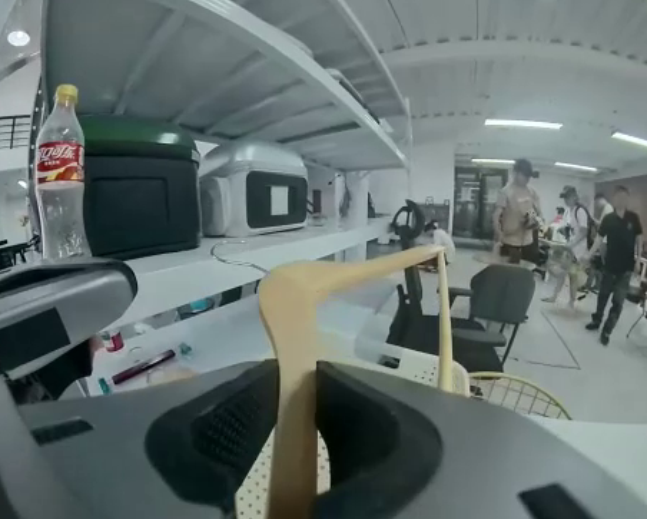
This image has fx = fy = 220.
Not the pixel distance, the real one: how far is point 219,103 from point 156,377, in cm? Straight line: 81.0 centimeters.
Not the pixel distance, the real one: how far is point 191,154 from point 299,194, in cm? Straight line: 35.3 centimeters.
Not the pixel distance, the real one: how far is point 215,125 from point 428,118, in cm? Straight line: 396.5 centimeters.
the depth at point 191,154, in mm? 313 millimeters from the camera.
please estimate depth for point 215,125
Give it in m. It's about 0.682 meters away.
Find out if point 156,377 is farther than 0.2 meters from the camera Yes
